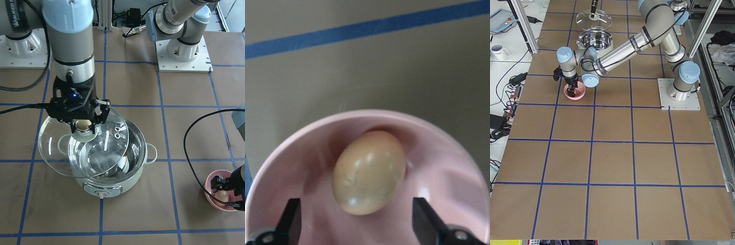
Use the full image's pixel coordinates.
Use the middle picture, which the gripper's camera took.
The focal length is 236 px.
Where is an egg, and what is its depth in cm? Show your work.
Location: (369, 172)
Endpoints: (334, 198), (403, 148)
Apparent size = √((403 - 334)² + (198 - 148)²) = 85 px
Physical size ≈ 5.6 cm
Depth = focal length · physical size / apparent size = 236 · 5.6 / 85 = 15.5 cm
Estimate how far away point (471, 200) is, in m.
0.135
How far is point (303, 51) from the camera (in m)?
0.165
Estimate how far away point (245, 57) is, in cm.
16.5
